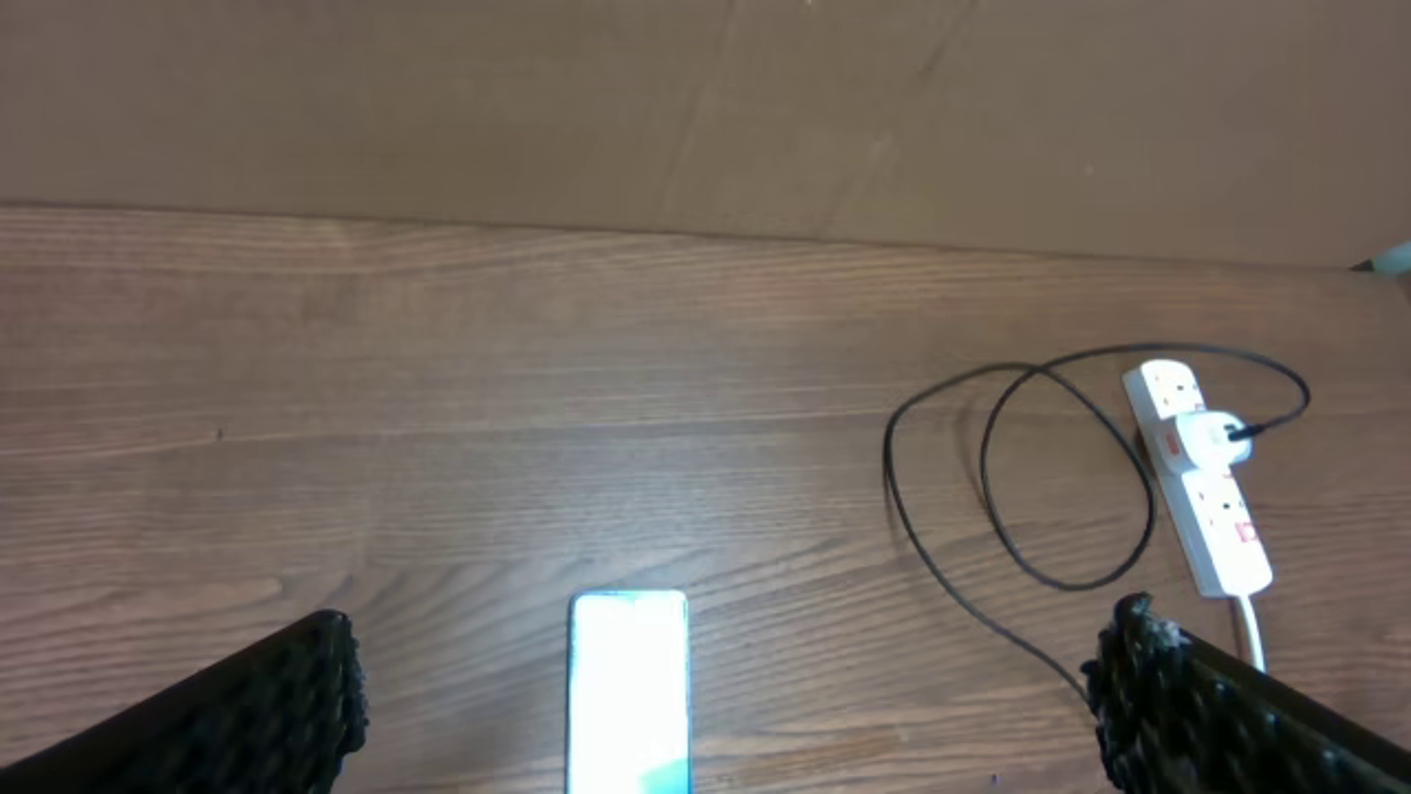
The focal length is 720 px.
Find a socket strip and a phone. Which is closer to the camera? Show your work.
Socket strip: pixel (1207, 508), depth ≈ 60.4 cm
Phone: pixel (629, 640), depth ≈ 45.9 cm
Compare the depths: 45.9 < 60.4
Answer: phone
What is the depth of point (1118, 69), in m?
0.482
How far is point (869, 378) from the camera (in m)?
0.591
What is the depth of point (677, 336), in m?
0.557
